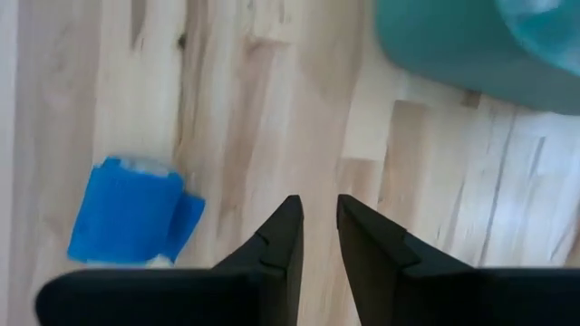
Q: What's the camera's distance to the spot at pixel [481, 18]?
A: about 13.4 cm
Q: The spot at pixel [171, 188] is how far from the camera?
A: about 17.9 cm
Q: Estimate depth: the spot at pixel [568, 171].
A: about 30.0 cm
